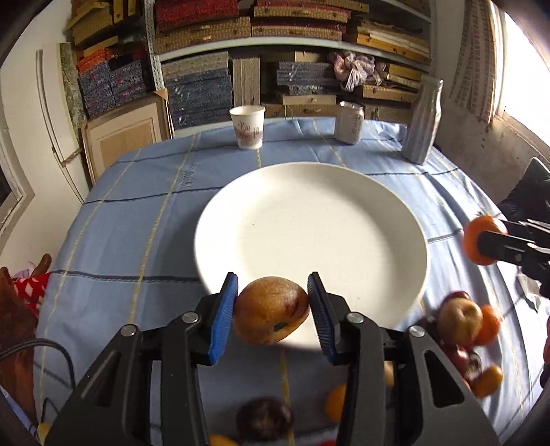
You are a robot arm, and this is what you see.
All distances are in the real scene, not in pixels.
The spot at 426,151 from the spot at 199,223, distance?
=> Approx. 48.1 cm.
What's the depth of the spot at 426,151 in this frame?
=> Approx. 36.2 cm.
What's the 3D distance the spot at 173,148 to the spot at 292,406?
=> Approx. 53.1 cm.
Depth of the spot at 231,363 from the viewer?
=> Approx. 15.2 cm.
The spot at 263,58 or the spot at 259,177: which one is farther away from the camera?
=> The spot at 263,58.
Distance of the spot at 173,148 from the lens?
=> Approx. 45.0 cm.
